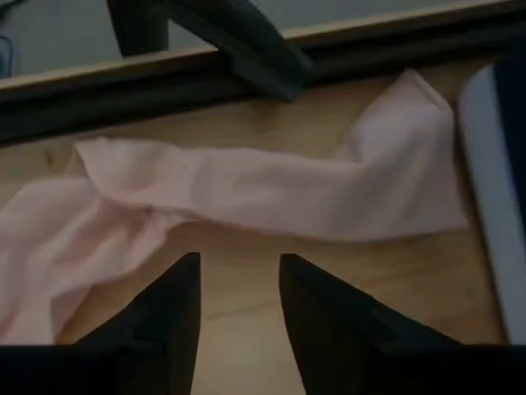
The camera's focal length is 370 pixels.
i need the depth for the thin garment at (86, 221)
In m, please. approximately 0.165 m
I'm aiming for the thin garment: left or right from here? left
